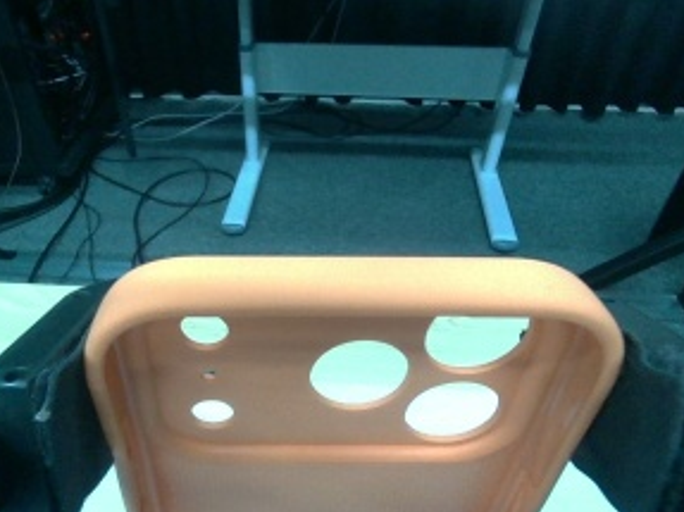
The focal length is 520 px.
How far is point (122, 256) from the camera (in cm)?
140.9
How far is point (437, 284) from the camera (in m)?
0.07
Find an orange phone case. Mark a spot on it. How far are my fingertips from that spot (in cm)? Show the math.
Where the fingertips would meet: pixel (320, 321), depth ≈ 11.2 cm
Orange phone case: pixel (301, 479), depth ≈ 9.3 cm
Ahead = object depth − fingertip depth = 9.3 − 11.2 = -1.9 cm
Right of the fingertips ≈ -0.5 cm
Down from the fingertips ≈ 2.7 cm
Distance = √(ahead² + right² + down²) = √((-1.9)² + (-0.5)² + 2.7²) = 3.3 cm
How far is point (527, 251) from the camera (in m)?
1.39
